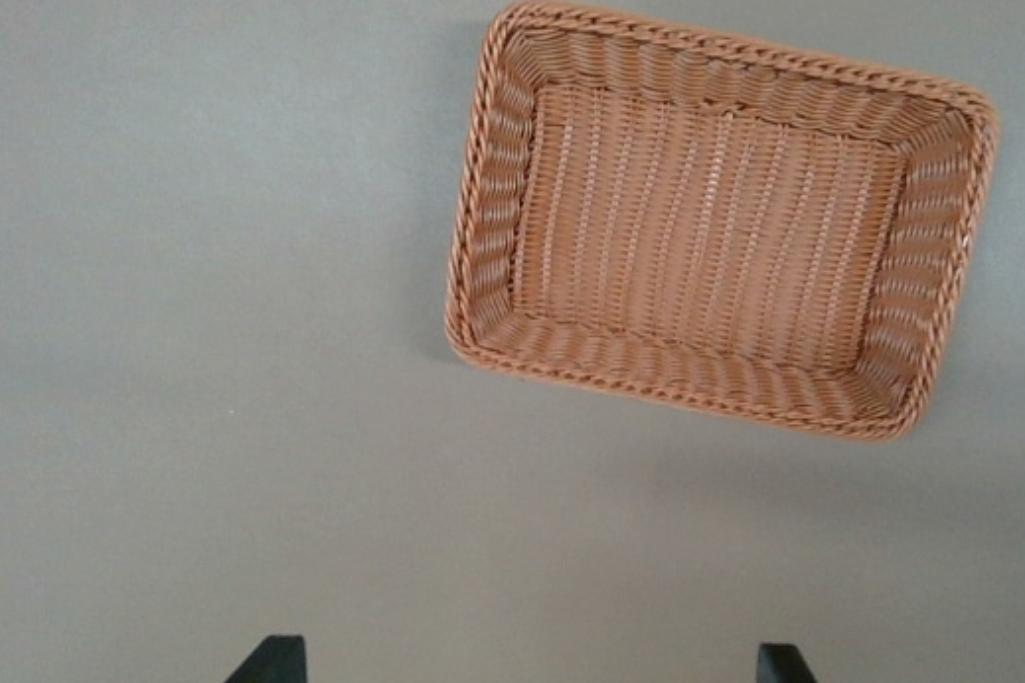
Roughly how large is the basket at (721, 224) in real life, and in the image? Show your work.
True size: about 34.1 cm
Edge pixels: (464, 172), (962, 272)
Apparent size = sqrt((962 - 464)^2 + (272 - 172)^2) = 508 px
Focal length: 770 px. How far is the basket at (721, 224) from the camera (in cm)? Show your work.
Depth = focal length * true size / apparent size = 770 * 34.1 / 508 = 51.7 cm
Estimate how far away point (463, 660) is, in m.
0.653
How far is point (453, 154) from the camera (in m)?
0.568
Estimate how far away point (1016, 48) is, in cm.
54.6
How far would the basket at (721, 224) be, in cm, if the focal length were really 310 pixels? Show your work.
Depth = focal length * true size / apparent size = 310 * 34.1 / 508 = 20.8 cm
